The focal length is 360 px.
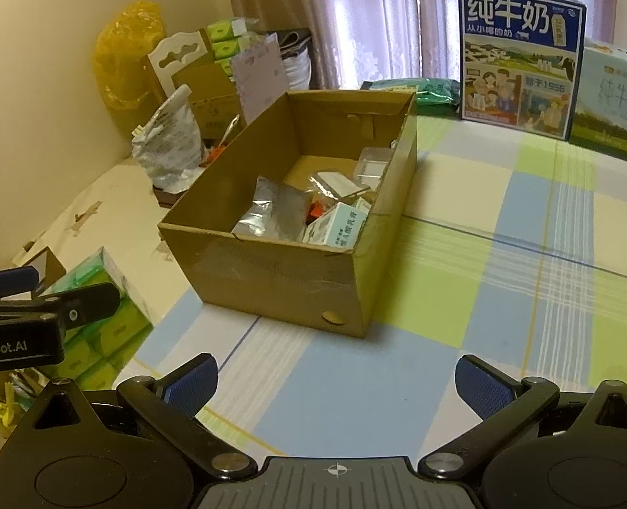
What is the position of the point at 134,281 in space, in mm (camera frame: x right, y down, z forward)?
(-502, 72, 930)

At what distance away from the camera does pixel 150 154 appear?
1096 mm

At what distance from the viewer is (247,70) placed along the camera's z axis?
1181 millimetres

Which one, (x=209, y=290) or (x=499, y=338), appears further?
(x=209, y=290)

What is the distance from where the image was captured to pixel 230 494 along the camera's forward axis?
0.048 meters

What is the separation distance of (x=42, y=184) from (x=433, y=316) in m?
1.613

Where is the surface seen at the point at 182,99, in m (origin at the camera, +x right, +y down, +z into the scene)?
(-0.441, -0.516, 1.083)

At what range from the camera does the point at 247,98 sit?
121.3 centimetres

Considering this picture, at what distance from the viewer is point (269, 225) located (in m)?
0.404

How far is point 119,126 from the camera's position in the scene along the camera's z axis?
4.872 feet

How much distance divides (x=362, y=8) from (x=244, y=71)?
2.310 feet

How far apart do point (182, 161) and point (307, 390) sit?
1048 mm

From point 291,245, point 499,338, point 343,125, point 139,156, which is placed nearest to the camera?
point 291,245

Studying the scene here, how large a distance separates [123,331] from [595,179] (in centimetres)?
91.6

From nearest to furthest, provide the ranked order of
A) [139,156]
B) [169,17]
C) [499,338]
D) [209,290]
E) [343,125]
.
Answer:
[499,338] < [209,290] < [343,125] < [139,156] < [169,17]

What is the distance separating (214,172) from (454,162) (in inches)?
15.00

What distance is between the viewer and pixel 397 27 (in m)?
1.389

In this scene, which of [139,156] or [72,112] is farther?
[72,112]

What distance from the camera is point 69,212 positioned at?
1.344m

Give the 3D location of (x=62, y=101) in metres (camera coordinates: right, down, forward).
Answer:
(-1.082, -0.659, 1.185)

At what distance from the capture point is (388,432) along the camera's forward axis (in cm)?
29.5

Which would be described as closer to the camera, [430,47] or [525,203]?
[525,203]

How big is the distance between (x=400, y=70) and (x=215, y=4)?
1.139 meters
